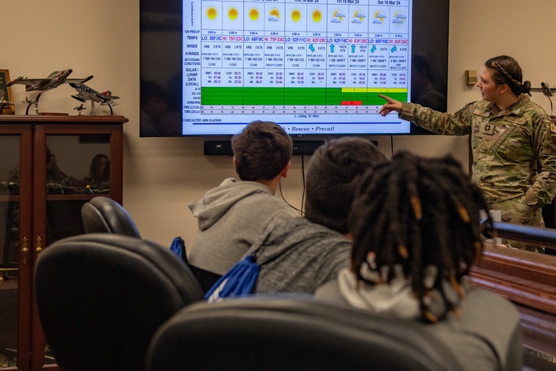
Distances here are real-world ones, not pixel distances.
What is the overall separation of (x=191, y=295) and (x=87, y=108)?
8.67ft

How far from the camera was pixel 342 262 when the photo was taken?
130cm

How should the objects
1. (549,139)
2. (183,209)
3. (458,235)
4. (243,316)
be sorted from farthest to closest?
(183,209)
(549,139)
(458,235)
(243,316)

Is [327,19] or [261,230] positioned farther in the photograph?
[327,19]

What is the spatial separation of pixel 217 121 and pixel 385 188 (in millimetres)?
2761

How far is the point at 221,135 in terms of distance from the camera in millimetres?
3591

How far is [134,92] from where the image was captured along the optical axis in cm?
362

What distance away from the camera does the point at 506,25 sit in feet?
12.6

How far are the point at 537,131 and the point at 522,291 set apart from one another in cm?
180

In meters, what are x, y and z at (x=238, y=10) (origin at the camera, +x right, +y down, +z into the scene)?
(-0.20, -0.86, 3.51)

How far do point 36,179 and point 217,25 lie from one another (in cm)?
111

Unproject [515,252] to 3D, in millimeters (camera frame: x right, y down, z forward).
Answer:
(572, 163, 1707)

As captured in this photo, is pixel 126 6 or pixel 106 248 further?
pixel 126 6

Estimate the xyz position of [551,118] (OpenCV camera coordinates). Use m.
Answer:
(1.45, -0.35, 3.70)

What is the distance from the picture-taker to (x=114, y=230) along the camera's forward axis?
1.64m

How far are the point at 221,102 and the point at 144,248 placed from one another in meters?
2.48

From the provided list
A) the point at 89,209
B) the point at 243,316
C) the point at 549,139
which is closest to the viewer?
the point at 243,316

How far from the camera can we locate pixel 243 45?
353 cm

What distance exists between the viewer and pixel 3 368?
331 centimetres

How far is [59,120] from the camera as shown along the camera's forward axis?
10.7 ft

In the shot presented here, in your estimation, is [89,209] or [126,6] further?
[126,6]

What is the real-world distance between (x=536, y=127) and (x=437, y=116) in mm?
524

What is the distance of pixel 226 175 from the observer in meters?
3.70
